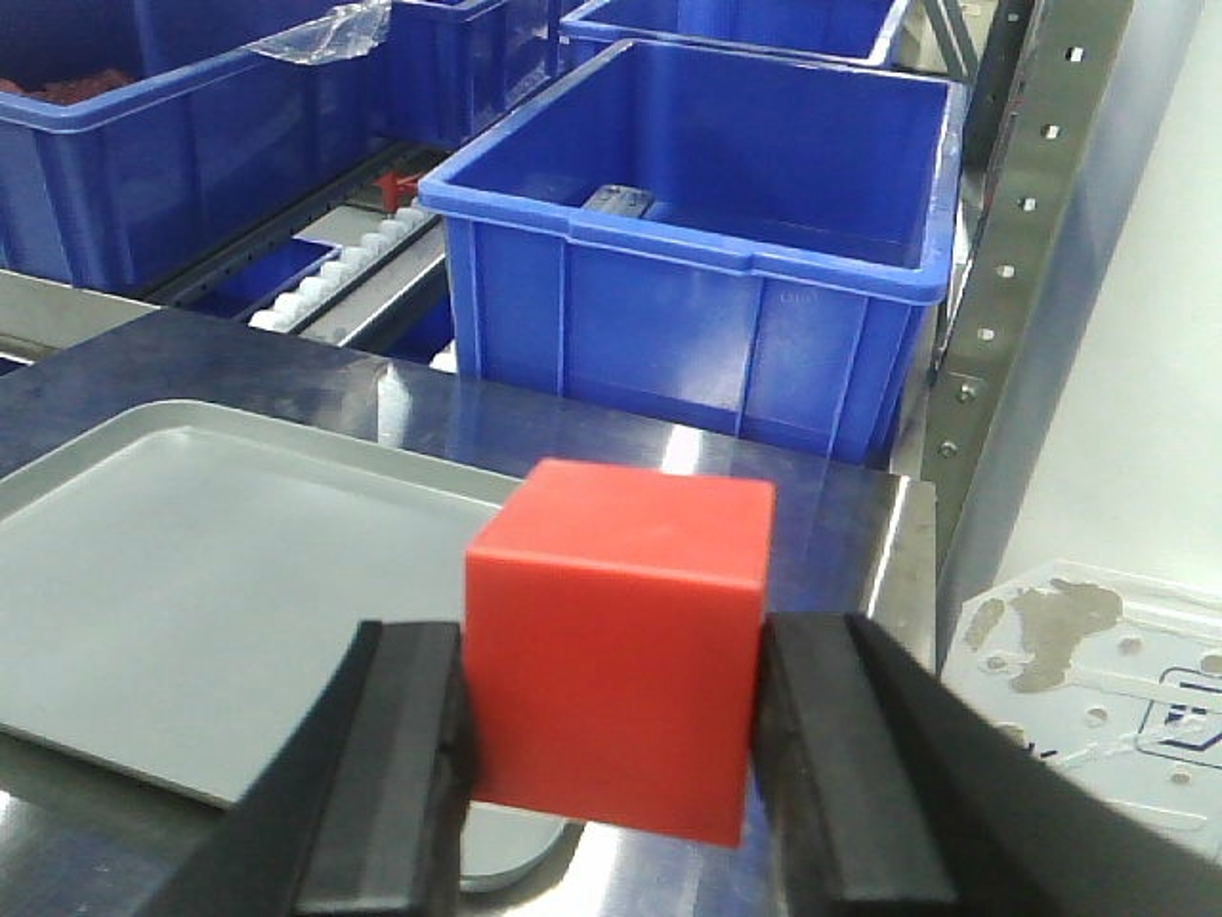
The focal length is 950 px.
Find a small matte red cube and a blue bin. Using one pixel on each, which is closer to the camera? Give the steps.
Small matte red cube: at (617, 581), depth ~ 10.6 cm
Blue bin: at (753, 310), depth ~ 59.8 cm
Compare the depths: 10.6 < 59.8
Closer to the camera: small matte red cube
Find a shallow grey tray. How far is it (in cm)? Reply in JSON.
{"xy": [197, 553], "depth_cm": 48.1}
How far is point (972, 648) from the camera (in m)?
0.885
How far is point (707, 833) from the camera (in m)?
0.113
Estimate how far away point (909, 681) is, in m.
0.098
